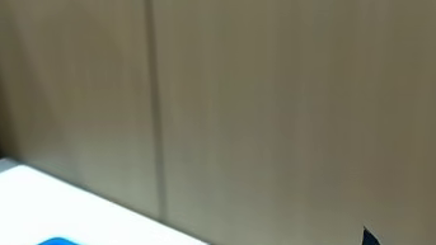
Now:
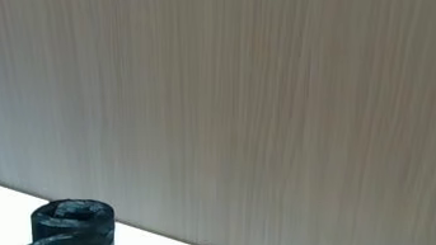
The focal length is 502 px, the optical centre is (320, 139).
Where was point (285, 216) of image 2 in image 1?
out of view
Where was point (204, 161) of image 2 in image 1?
[403, 242]
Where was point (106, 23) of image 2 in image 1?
[326, 114]
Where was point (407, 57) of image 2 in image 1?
out of view
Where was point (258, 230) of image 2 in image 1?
out of view
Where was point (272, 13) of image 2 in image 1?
out of view
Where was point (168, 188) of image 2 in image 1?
out of view
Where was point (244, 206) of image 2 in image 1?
out of view
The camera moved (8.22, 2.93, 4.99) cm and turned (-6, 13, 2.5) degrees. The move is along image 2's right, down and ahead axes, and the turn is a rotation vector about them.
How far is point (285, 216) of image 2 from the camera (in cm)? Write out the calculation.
Match in image 1: out of view, so can't triangulate
Estimated depth ≈ 48.9 cm
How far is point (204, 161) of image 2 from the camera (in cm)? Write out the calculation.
Match in image 1: (403, 242)
Lens distortion: small
With the camera's turn undone = (403, 242) rotated by (6, -13, -2.5) degrees = (291, 186)
Shift in x = 291 - 204 = 87 px
Pixels from centre = 291 - 320 = -29 px
Depth = (focal length × move right - pixels from centre × move ahead) / shift = (502 × 8.22 - (-29) × 4.99) / 87 = (4126.44 - (-144.71)) / 87 = 4271.15 / 87 = 49.1 cm
